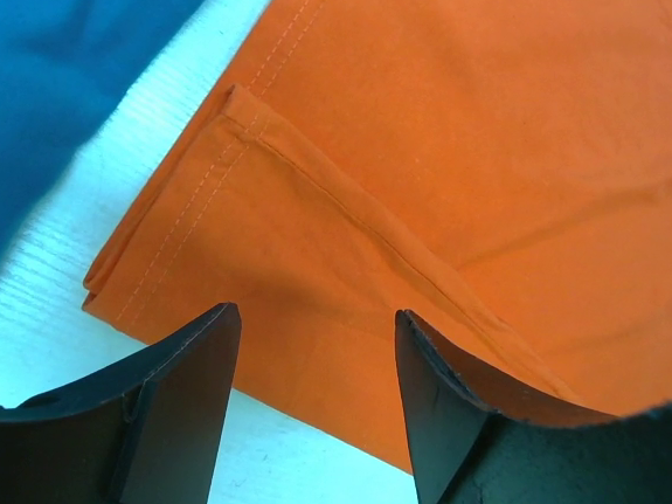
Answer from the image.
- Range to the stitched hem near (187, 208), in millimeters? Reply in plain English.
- The camera sees the stitched hem near (187, 208) at a depth of 179 millimeters.
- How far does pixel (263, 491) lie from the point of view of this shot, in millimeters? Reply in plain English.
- Measured from the camera, pixel (263, 491) is 225 millimeters away.
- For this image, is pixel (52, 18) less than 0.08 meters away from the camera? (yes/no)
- no
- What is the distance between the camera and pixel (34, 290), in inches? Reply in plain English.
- Looking through the camera, pixel (34, 290) is about 6.6 inches away.
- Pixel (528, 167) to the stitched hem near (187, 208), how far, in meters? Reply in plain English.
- distance from pixel (528, 167) to the stitched hem near (187, 208) is roughly 0.185 meters
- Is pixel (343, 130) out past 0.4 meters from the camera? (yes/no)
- no
